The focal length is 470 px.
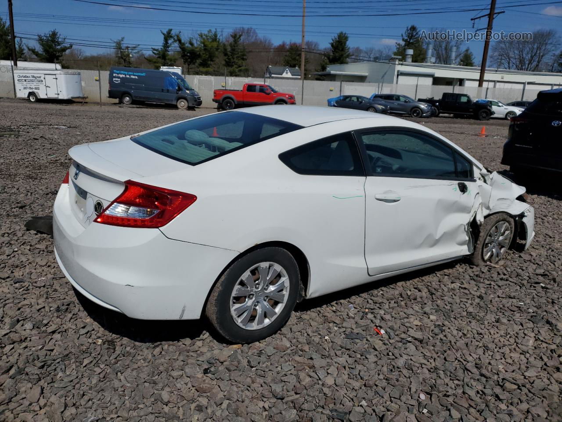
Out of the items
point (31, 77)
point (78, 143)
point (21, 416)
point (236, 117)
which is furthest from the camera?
point (31, 77)

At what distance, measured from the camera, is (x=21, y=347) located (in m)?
2.97

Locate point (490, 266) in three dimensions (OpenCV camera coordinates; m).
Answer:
(2.12, 0.56, 4.71)

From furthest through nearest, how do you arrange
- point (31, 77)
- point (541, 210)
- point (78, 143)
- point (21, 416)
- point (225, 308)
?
point (31, 77) → point (78, 143) → point (541, 210) → point (225, 308) → point (21, 416)

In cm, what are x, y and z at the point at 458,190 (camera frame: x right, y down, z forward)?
(154, -17, 406)

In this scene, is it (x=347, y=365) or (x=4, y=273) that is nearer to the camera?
(x=347, y=365)

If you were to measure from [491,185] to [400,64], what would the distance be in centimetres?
5165

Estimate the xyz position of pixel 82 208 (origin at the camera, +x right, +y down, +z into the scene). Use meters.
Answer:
(-1.27, -0.02, 3.00)

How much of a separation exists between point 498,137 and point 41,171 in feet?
55.7

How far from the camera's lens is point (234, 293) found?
2906 mm

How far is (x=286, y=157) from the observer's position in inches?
122

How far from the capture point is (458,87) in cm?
4625

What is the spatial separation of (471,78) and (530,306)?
5625cm

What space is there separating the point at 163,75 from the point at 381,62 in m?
31.3

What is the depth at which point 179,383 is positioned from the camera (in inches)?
109

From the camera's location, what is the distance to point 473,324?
11.9 feet

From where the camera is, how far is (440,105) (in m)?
35.2

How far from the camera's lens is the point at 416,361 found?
3.12 meters

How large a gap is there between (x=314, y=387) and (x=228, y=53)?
6147 cm

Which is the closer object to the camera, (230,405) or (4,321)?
(230,405)

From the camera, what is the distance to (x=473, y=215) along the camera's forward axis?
4289 mm

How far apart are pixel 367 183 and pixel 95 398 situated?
7.30 ft

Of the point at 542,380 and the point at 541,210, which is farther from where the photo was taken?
the point at 541,210
